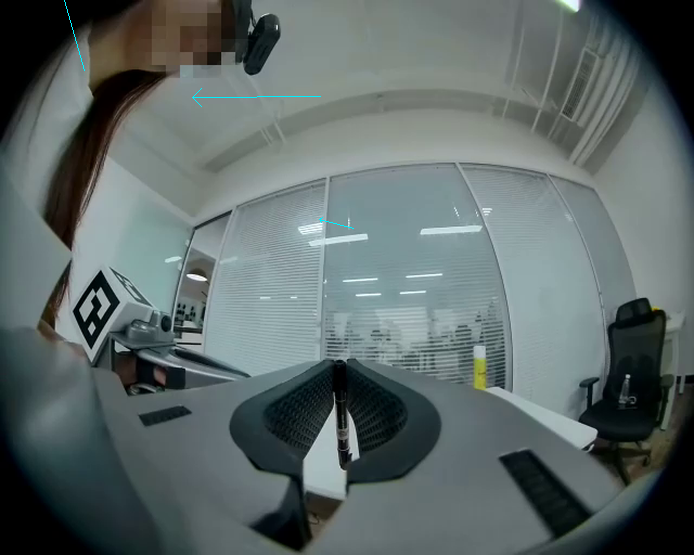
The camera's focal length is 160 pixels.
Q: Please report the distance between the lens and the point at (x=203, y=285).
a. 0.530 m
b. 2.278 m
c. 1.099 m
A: b. 2.278 m
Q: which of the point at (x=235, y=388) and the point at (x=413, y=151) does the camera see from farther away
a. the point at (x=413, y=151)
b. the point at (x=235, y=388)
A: a. the point at (x=413, y=151)
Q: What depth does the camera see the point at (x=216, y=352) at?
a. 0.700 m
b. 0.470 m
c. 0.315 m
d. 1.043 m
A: d. 1.043 m
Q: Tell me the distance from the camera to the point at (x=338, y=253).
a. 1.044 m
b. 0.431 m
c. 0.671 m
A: a. 1.044 m
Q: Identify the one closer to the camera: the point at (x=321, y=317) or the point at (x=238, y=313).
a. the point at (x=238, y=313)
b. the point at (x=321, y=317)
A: b. the point at (x=321, y=317)
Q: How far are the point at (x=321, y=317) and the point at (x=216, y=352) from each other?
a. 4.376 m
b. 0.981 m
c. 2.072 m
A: b. 0.981 m
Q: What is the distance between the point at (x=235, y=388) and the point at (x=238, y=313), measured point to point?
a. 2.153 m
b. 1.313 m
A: b. 1.313 m
